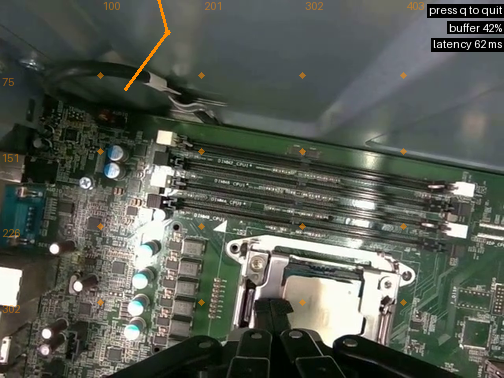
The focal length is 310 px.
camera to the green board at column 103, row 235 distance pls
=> 163 mm from the camera.
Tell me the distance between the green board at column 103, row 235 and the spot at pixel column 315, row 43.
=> My estimate is 140 mm.
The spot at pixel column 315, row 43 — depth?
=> 77 mm, roughly.
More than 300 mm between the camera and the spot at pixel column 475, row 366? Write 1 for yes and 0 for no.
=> 0
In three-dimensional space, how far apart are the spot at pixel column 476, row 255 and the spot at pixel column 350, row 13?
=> Approximately 165 mm.
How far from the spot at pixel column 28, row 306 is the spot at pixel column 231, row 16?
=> About 165 mm, straight-line.
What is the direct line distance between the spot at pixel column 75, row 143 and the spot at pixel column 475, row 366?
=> Just about 247 mm.
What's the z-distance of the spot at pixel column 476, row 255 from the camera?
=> I'd estimate 170 mm.
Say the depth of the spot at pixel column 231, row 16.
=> 71 mm from the camera.
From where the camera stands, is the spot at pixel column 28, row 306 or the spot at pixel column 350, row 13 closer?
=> The closer one is the spot at pixel column 350, row 13.
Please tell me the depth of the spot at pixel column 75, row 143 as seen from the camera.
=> It's roughly 162 mm from the lens.
